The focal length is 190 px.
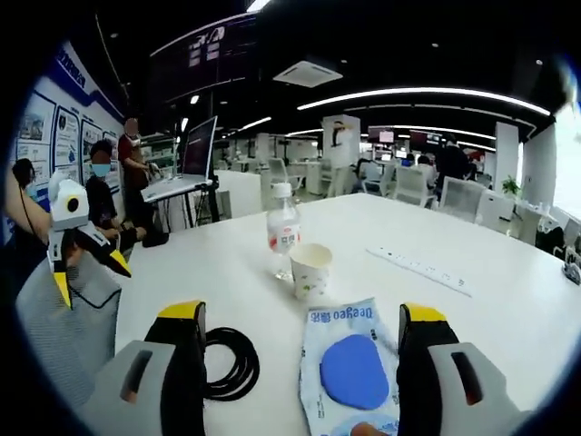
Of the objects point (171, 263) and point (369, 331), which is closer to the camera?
point (369, 331)

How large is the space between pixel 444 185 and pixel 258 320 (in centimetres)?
183.9

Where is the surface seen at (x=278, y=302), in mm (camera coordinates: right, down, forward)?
(-36, 133, 298)

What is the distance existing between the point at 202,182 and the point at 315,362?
635 millimetres

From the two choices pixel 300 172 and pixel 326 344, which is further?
pixel 300 172

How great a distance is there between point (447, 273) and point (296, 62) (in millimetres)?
3181

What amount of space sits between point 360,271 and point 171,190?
0.640 metres

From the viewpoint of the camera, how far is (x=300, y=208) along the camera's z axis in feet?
2.652

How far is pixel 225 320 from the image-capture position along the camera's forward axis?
9.88 inches

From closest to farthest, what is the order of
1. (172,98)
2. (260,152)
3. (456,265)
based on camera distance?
(456,265)
(172,98)
(260,152)

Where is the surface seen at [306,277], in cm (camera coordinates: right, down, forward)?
(1.0, 8.1, 27.4)

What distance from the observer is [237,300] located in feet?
0.974

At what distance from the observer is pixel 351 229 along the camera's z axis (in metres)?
0.589

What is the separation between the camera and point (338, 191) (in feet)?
11.720

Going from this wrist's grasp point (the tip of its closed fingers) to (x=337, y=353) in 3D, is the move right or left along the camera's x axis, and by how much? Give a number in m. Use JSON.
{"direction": "right", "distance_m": 0.034}

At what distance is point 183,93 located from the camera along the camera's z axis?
54.6 cm

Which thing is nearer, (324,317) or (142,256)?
(324,317)

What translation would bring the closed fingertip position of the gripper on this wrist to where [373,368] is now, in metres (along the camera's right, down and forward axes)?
(0.074, 0.114, 0.034)

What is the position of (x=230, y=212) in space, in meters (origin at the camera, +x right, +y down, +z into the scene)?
(-0.779, -0.113, 2.052)

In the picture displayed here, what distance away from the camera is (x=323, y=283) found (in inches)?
11.23

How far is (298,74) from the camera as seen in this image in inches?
103.36

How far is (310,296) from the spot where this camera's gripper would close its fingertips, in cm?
17.5

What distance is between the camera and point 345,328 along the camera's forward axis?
9.14 inches

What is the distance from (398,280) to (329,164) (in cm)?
341.4

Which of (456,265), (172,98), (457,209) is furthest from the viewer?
(457,209)

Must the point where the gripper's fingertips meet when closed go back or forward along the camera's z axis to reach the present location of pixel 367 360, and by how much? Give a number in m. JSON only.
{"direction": "forward", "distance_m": 0.047}

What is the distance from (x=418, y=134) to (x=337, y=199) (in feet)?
9.071
